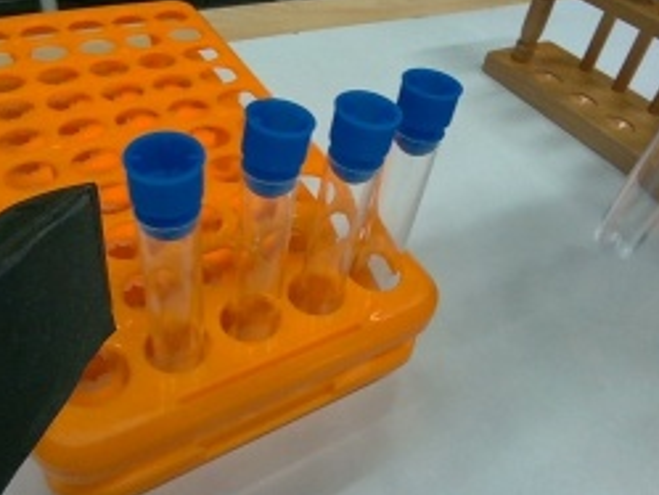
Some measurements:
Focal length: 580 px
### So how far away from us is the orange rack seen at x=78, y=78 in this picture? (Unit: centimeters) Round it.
26 cm.

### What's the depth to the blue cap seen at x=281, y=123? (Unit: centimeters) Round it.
13 cm.

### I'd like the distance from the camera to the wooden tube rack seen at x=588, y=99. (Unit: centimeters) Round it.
38 cm.

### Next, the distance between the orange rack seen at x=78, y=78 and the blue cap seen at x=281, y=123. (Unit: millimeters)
166 mm.

